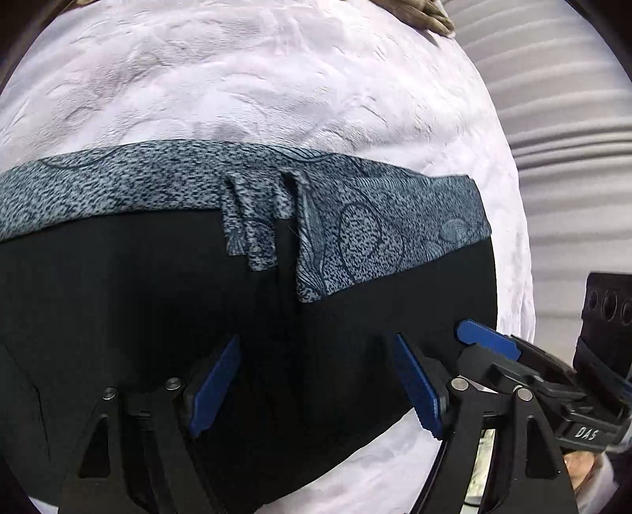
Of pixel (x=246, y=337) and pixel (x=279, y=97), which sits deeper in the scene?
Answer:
Pixel (x=279, y=97) is farther.
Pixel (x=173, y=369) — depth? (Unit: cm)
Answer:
Close to 9.3 centimeters.
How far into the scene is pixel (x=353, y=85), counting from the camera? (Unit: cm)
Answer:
Roughly 16.1 centimeters from the viewpoint.
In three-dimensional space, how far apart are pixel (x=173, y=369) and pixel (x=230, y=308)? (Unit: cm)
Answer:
4.2 centimeters or so.
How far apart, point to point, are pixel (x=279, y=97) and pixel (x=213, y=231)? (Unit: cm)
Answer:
Roughly 10.4 centimeters.
